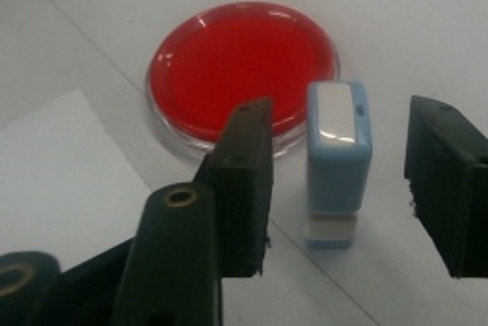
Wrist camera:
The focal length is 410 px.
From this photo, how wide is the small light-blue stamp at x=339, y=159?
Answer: 1.3cm.
